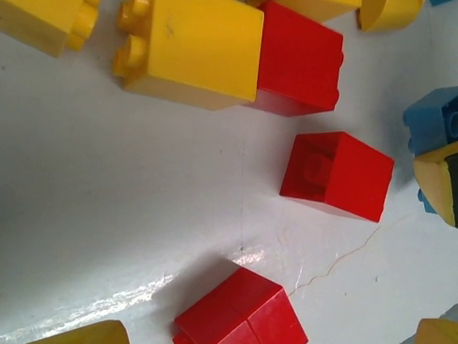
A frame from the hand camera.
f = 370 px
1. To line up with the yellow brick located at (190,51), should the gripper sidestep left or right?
left
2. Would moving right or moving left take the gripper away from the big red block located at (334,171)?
left
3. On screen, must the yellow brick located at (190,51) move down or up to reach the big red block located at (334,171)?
down
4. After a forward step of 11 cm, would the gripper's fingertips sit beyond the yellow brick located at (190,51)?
yes
